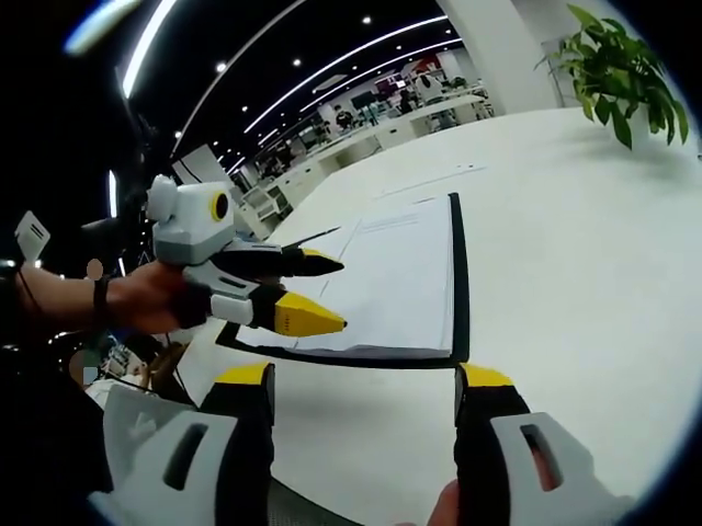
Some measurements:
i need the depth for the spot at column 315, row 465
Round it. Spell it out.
Fifteen centimetres
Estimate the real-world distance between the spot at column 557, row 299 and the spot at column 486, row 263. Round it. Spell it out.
Ten centimetres
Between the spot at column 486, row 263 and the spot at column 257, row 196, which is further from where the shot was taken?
The spot at column 257, row 196
